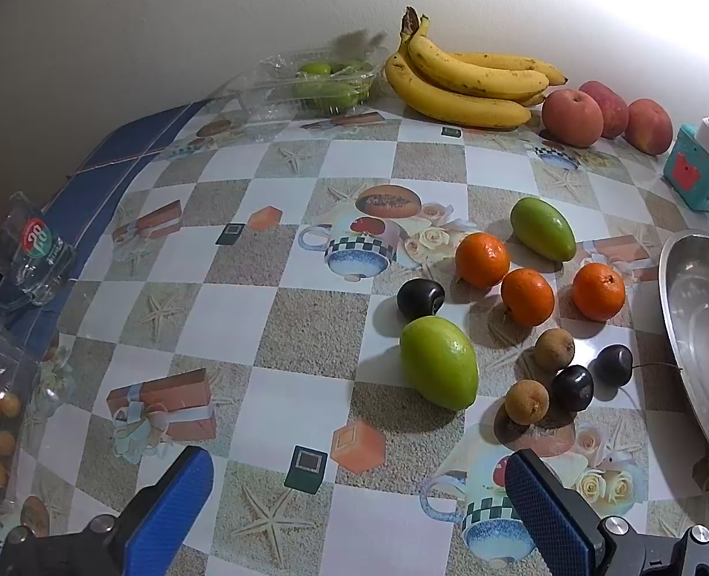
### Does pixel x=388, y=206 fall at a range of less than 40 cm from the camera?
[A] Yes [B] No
[A] Yes

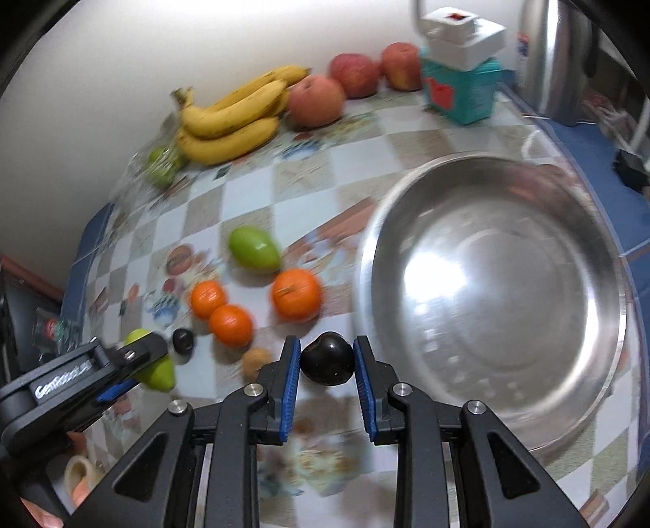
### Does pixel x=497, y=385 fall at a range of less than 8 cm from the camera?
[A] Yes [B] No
[B] No

